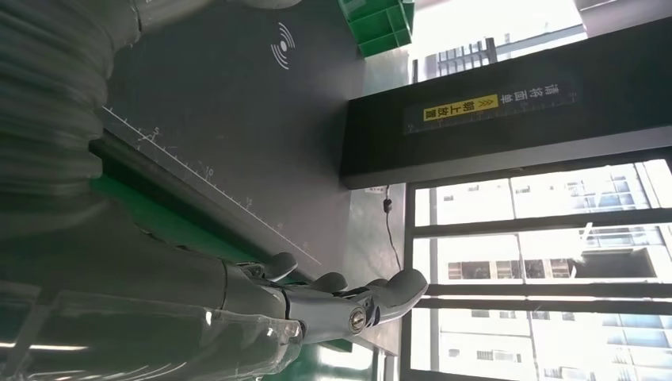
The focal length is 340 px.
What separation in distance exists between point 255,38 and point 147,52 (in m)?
0.140

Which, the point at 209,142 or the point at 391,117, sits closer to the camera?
the point at 209,142

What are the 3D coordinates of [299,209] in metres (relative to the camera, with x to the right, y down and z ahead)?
(-0.040, 0.016, 0.382)

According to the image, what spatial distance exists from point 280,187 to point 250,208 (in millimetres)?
52

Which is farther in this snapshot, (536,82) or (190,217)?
(536,82)

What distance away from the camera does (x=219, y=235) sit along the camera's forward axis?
0.293 meters

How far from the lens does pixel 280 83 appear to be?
37.7 cm

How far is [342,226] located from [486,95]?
25.7 centimetres

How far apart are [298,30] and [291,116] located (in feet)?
0.411

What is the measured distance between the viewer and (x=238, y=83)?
314mm

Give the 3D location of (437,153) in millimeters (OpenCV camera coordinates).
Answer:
(131, -53, 432)

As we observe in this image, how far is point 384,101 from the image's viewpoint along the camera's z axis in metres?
0.514

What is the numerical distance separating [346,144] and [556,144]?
0.871ft

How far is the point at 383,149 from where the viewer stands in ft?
1.554

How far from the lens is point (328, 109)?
0.481 metres

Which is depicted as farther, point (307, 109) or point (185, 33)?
point (307, 109)

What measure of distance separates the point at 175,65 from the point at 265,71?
11.9 cm

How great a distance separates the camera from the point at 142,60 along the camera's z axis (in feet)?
0.742

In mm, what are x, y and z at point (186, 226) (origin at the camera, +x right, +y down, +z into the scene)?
(-118, 25, 271)

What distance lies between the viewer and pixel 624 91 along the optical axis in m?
0.363

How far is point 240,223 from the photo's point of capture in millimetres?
296
